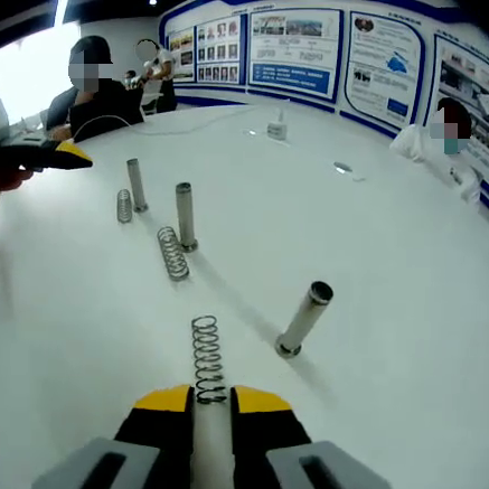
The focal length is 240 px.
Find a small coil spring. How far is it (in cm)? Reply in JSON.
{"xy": [210, 386], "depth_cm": 12.3}
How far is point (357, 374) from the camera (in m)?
0.122
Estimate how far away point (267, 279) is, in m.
0.176
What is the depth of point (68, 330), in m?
0.143
